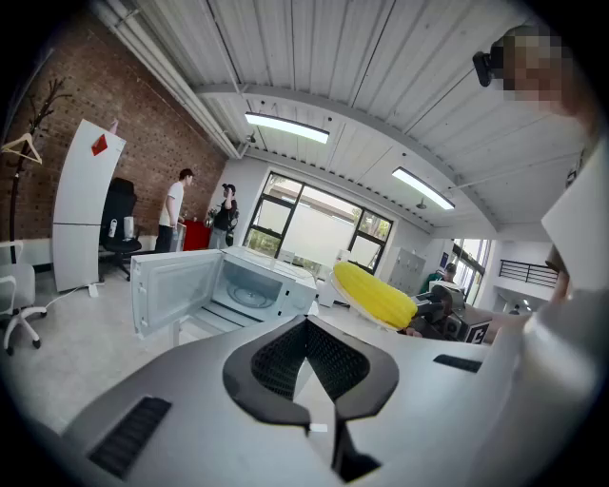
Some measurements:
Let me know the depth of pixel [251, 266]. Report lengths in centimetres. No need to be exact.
58 cm.

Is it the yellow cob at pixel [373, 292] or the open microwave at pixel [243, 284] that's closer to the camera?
The yellow cob.

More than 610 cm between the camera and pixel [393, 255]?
No.

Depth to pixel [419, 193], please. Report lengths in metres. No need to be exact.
2.34 m.

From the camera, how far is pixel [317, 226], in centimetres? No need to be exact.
363 cm.

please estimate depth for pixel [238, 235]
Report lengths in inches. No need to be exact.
134 in.

